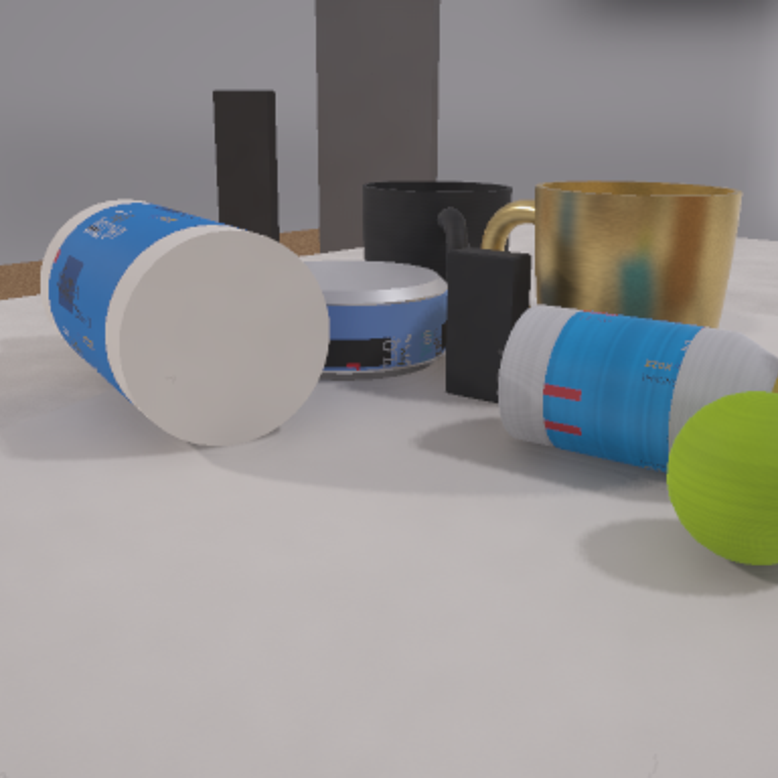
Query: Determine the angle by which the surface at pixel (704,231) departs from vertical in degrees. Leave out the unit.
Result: 2
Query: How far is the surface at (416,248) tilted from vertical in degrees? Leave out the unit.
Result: 2
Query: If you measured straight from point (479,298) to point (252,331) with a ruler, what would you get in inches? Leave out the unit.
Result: 3.4
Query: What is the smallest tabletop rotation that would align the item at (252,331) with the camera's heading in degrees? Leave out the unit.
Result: 30
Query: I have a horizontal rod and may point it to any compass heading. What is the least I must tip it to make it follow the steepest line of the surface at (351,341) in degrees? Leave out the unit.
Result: 90
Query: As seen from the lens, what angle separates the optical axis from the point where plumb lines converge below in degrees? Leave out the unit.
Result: 74
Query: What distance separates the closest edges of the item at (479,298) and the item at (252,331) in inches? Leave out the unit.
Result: 2.1
